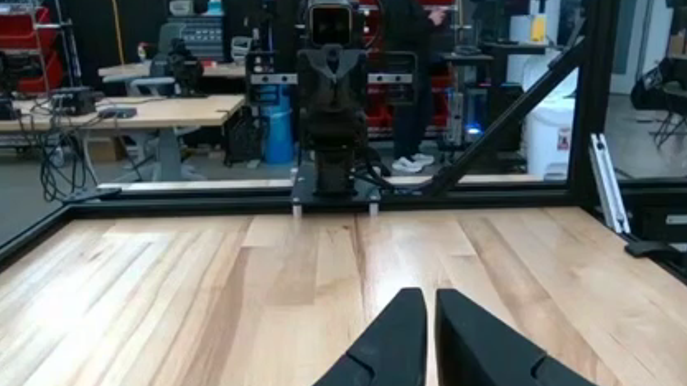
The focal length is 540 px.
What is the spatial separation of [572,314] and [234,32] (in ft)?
15.95

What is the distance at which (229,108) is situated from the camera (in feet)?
7.47

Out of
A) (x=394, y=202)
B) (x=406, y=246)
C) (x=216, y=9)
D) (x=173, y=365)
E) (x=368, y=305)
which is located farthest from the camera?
(x=216, y=9)

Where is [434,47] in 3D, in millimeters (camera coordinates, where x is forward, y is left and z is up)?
(4542, -775, 1230)

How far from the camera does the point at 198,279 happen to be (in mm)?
565

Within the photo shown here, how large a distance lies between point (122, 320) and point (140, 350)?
0.06m

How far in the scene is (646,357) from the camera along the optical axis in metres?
0.40

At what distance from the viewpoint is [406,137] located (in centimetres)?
447.2

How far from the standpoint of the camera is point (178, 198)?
2.604ft

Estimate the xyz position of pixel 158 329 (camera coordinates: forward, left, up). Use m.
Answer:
(0.470, 0.160, -0.119)

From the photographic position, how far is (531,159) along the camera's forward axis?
392.9cm

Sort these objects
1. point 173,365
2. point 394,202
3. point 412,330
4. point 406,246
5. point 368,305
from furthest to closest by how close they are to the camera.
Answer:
point 394,202, point 406,246, point 368,305, point 173,365, point 412,330

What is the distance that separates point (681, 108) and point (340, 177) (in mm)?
612

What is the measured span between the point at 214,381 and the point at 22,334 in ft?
0.65

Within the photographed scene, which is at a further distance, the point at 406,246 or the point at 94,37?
the point at 94,37

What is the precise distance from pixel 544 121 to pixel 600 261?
11.362ft

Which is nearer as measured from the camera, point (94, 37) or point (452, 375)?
point (452, 375)

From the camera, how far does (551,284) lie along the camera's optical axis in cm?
53.0

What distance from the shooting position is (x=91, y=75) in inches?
193.23

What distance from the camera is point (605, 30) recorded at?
70.2 cm

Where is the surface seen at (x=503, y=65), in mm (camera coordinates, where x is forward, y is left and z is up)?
(4084, -1236, 981)

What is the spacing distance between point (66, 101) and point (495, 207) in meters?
1.87

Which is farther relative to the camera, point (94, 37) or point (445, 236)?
point (94, 37)
